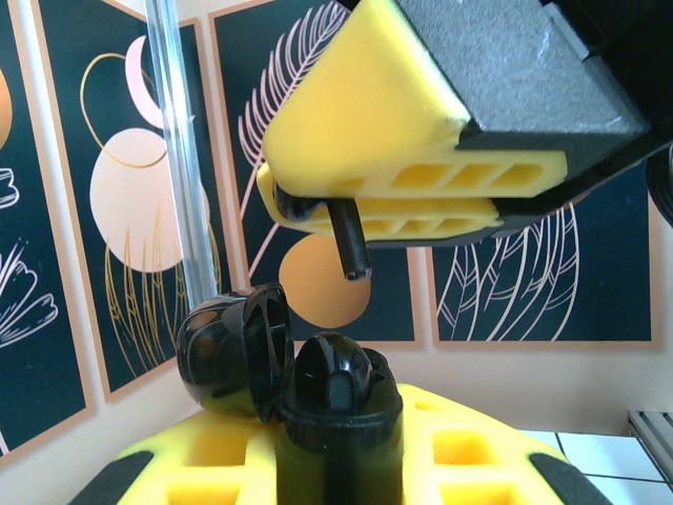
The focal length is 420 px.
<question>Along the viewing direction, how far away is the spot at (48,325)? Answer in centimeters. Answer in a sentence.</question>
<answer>I'd say 54.6 cm.</answer>
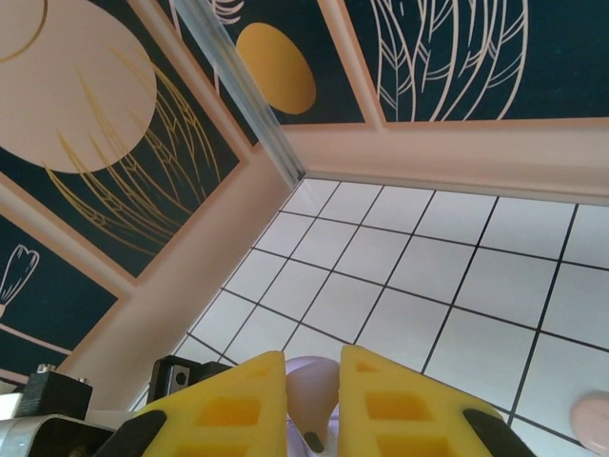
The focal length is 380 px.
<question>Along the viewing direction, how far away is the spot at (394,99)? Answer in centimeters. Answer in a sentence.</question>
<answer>I'd say 58.4 cm.</answer>
